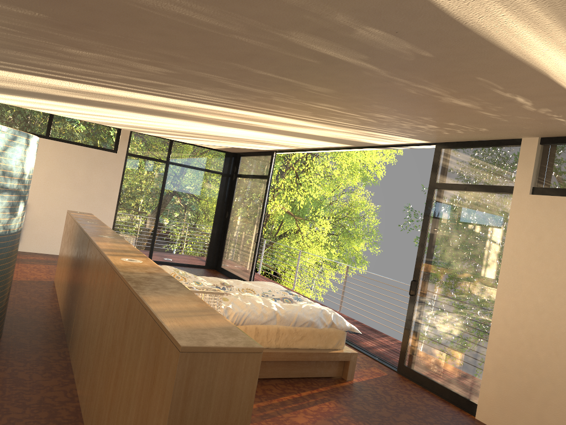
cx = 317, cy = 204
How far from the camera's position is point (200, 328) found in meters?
1.90

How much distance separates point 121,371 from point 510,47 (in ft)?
7.08

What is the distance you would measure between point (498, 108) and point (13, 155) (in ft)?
11.3

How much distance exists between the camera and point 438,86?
211 centimetres

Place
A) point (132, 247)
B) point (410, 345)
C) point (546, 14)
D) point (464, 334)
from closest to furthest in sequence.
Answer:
point (546, 14)
point (132, 247)
point (464, 334)
point (410, 345)

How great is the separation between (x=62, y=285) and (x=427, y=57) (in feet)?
17.3

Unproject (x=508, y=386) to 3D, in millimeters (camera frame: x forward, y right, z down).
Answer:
(4014, 1568, 1488)

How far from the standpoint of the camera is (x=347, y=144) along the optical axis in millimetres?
6175

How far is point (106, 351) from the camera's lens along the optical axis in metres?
2.72

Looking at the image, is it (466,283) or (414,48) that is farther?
(466,283)

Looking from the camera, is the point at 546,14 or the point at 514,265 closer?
the point at 546,14

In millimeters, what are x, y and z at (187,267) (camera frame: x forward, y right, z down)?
(9890, -2635, 1261)

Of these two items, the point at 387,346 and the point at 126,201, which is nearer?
the point at 387,346

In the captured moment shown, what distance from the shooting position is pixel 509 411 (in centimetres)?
397

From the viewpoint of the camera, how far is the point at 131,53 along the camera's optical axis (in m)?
1.75

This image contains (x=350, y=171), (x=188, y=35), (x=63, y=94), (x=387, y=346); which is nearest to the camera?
(x=188, y=35)

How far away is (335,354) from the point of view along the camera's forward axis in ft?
14.9

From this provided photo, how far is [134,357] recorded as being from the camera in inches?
85.0

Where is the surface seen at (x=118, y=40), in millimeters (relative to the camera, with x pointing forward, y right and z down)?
(1565, -638, -528)

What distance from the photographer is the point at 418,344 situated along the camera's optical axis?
16.4 feet

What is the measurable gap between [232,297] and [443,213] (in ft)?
7.40

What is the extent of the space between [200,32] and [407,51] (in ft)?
2.10

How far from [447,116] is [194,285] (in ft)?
8.79
